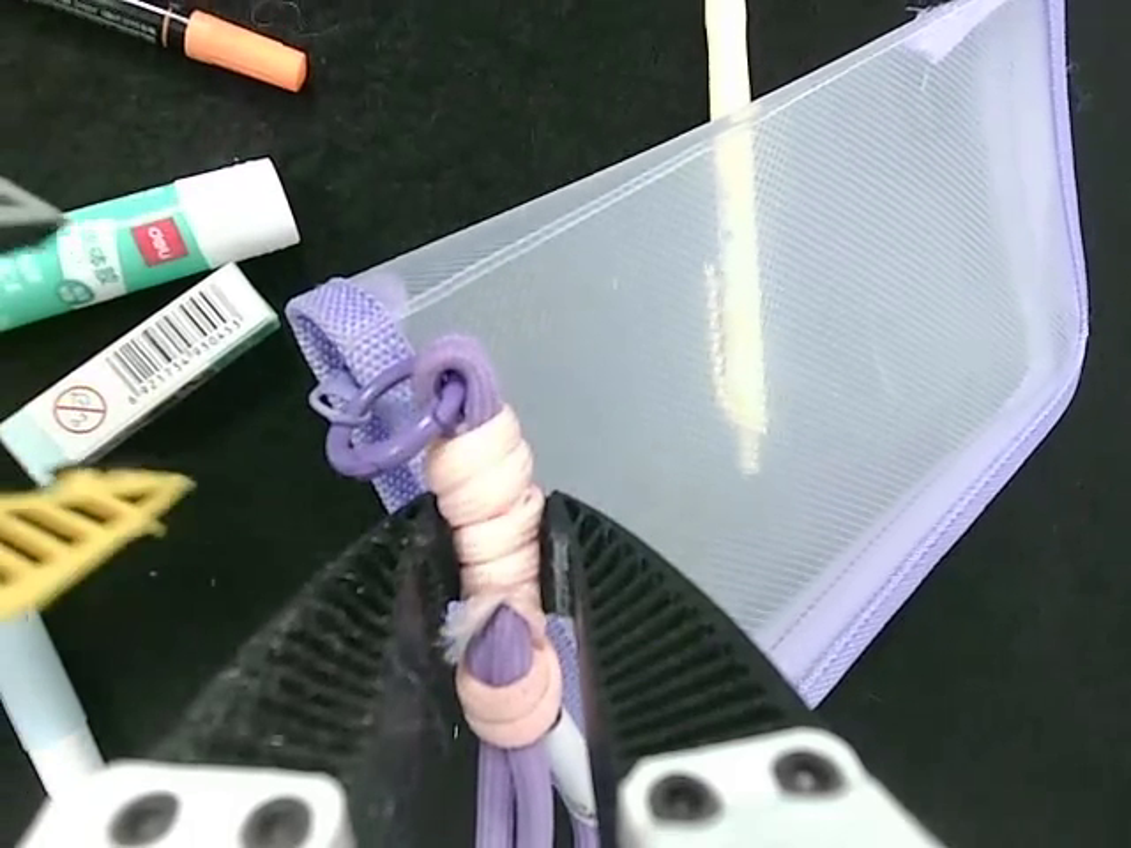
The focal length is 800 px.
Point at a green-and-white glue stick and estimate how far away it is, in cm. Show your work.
Pixel: (140, 248)
Opposite edges: (125, 197), (151, 287)
Apparent size = √((151 − 125)² + (287 − 197)²) = 94 px
Real size ≈ 1.9 cm
Distance = focal length × real size ÷ apparent size = 800 × 1.9 ÷ 94 = 16.2 cm
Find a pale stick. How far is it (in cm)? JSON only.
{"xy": [725, 73], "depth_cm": 22.7}
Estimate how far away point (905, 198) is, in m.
0.241
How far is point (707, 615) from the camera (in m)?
0.098
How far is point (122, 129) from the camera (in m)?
0.190
